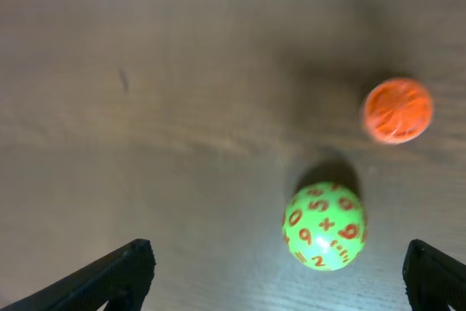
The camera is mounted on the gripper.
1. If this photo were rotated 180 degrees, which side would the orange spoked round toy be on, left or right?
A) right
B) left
B
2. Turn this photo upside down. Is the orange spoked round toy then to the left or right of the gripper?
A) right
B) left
B
